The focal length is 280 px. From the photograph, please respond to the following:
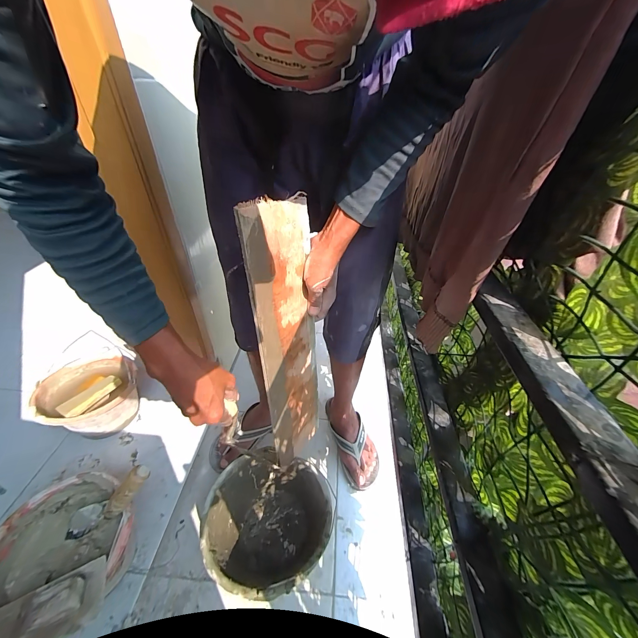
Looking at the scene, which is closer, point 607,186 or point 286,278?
point 607,186

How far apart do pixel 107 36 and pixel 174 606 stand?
999 millimetres

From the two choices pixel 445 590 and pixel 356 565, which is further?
pixel 356 565

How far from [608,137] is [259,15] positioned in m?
0.273

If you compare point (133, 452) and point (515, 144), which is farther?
point (133, 452)

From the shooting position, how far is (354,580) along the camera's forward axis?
0.599 metres

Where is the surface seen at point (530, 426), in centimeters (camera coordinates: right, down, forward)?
(20.3, 10.4, 26.8)

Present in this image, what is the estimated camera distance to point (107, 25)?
396 mm

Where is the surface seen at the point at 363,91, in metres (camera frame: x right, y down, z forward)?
(0.062, -0.318, 0.389)

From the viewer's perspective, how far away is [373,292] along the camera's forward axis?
0.567 metres

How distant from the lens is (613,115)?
20.7cm

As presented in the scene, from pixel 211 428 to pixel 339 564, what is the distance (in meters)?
0.482

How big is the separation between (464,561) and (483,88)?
54.4 centimetres

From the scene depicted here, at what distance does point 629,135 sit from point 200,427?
0.978 m

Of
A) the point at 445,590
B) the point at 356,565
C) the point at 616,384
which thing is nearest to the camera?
the point at 616,384

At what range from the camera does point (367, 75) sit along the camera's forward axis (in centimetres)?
37.8

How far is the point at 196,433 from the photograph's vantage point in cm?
83.1

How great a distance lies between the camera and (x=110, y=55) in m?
0.407

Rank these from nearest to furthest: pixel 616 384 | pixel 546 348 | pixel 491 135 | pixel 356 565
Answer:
pixel 616 384, pixel 546 348, pixel 491 135, pixel 356 565

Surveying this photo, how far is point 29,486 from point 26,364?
1.831 ft

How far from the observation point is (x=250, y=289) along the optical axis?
349 mm

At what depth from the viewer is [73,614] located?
431 mm

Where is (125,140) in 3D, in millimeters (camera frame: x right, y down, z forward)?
(-318, -293, 458)
